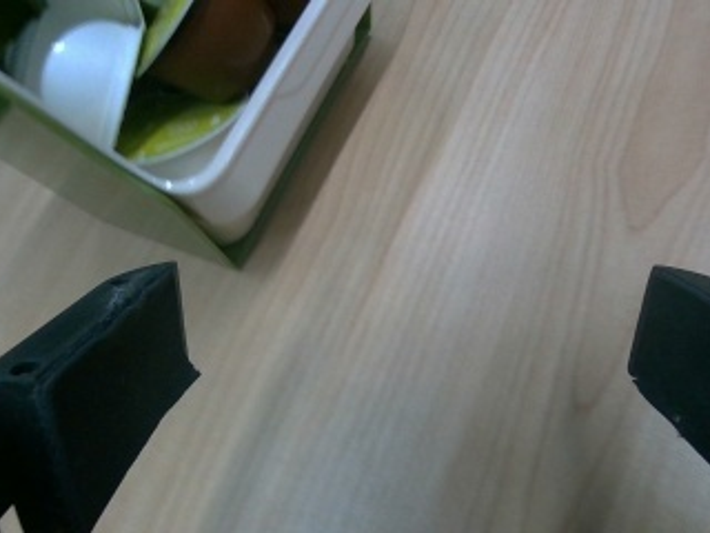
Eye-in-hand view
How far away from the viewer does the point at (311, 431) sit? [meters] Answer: ~0.166 m
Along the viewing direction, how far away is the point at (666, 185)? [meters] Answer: ~0.151 m
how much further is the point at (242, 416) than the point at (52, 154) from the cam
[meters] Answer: ~0.025 m
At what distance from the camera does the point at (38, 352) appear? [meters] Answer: ~0.063 m
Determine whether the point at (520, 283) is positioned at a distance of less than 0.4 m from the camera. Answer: yes
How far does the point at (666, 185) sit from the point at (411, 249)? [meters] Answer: ~0.086 m
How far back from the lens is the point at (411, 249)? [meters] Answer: ~0.180 m
